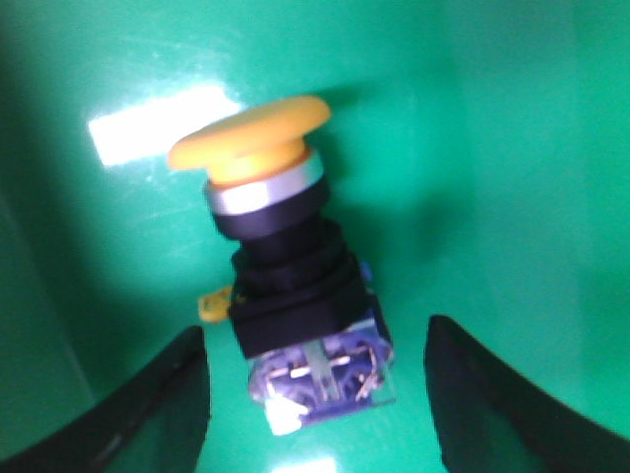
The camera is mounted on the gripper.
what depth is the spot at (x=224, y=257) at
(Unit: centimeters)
14.7
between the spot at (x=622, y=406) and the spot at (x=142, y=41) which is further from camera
spot at (x=622, y=406)
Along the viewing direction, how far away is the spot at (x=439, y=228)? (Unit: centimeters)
14.6
